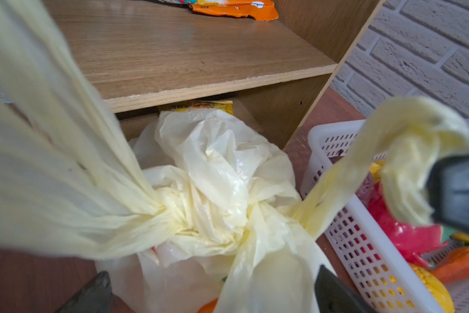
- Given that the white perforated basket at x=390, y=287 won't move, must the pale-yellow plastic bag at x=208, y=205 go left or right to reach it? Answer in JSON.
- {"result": "right"}
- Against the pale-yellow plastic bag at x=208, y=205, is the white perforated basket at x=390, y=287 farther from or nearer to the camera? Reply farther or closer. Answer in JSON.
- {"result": "farther"}
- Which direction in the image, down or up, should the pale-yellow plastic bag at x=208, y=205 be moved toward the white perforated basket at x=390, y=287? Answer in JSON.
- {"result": "down"}
